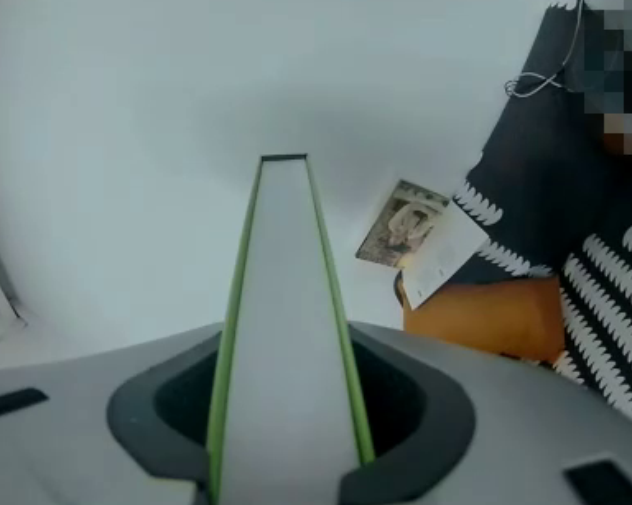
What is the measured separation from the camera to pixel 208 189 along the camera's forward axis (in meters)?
0.545

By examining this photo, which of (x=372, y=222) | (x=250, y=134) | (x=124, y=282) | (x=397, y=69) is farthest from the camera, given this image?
(x=124, y=282)

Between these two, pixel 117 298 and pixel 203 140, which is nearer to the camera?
pixel 203 140

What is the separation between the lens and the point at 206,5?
303 millimetres

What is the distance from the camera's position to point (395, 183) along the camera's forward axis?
489 millimetres

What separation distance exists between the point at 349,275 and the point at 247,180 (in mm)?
355

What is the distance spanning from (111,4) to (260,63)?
42.0 centimetres

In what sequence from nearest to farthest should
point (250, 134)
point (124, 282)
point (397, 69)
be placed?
point (397, 69) → point (250, 134) → point (124, 282)

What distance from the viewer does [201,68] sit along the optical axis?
1.246 ft

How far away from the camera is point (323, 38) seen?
34.6 cm

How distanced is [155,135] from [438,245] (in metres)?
0.694

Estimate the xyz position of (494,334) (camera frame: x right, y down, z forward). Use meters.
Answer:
(0.334, 0.164, 0.420)

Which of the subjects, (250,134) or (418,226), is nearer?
(250,134)

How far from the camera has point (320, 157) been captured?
1.587 feet

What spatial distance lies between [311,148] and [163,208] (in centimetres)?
42.8

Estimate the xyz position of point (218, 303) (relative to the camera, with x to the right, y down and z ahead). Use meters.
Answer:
(-0.316, 0.174, 0.779)

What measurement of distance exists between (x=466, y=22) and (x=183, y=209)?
2.493 ft

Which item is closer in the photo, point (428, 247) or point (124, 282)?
point (428, 247)

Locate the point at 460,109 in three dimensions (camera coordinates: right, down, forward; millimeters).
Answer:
(292, -269, 405)

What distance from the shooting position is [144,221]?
0.613 m

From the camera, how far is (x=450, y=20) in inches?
12.02

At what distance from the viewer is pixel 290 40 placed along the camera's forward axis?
0.349m

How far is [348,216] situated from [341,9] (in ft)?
1.390
